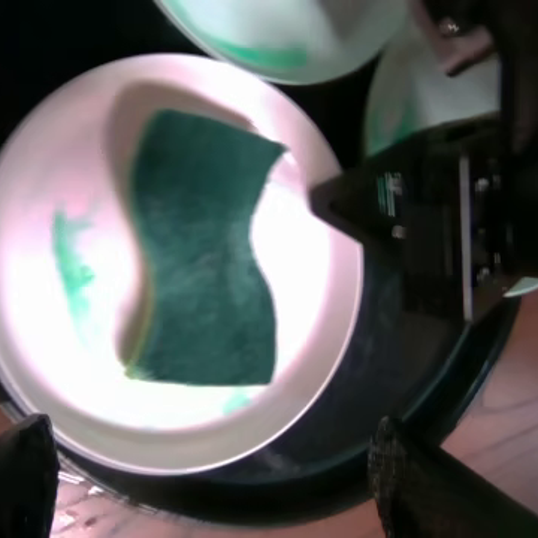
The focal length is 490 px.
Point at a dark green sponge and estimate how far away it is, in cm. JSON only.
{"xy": [205, 162], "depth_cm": 20.3}
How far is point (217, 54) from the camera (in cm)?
22.4
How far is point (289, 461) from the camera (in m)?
0.264
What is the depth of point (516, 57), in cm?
16.2
